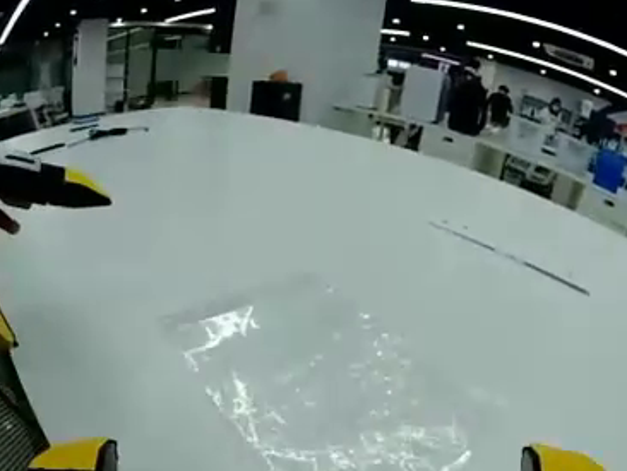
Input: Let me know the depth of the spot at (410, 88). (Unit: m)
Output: approx. 2.51m
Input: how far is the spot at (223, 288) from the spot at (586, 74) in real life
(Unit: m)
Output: approx. 6.97m
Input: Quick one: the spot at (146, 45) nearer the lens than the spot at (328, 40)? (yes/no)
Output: no
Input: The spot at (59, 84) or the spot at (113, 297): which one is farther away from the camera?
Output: the spot at (59, 84)
